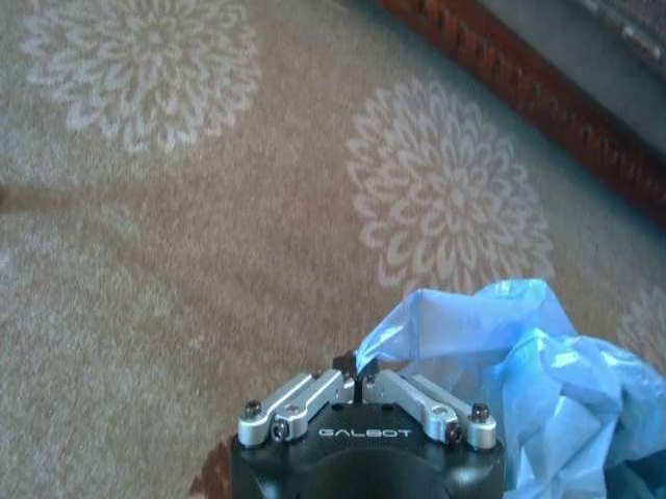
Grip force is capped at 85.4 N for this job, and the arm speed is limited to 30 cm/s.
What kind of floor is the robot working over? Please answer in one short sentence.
It is a beige-brown carpet with pale flower-like patterns.

how far is the spot at [162, 366] from the patterned carpet seen at [208, 261] in real life
Give it in inches. Say it as you would aloud.
Four inches.

Guess how far the patterned carpet seen at [208, 261] is from the lens. Give it in inches. Say it as you would aloud.
Seventeen inches.

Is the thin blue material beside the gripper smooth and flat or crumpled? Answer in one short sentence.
The thin blue material is crumpled.

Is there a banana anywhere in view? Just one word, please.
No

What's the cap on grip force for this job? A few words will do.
85.4 N

